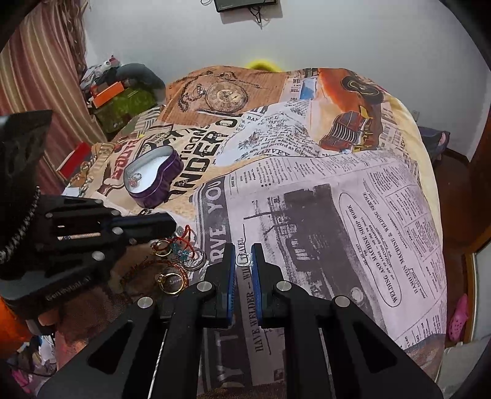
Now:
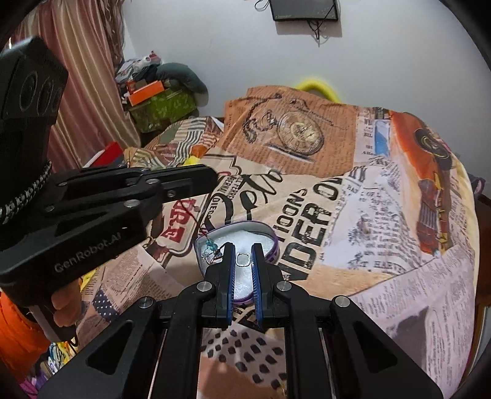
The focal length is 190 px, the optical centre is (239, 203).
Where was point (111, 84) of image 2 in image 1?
[77, 91]
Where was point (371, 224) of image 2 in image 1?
[261, 134]
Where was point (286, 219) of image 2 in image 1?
[191, 145]
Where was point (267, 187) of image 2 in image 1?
[186, 134]
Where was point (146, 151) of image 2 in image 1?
[110, 143]
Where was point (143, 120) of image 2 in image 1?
[107, 121]
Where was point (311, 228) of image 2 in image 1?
[208, 146]
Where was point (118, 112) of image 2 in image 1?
[84, 116]
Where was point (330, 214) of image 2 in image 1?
[227, 136]
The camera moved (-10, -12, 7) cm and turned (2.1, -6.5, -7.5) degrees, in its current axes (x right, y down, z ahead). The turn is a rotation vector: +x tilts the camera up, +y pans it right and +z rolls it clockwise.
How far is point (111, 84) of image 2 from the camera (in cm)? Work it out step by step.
In image 1: (77, 91)
Lens distortion: too large to triangulate
Estimated depth: about 115.6 cm
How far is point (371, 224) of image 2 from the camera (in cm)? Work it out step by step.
In image 1: (261, 134)
Lens distortion: too large to triangulate
Estimated depth: about 21.2 cm
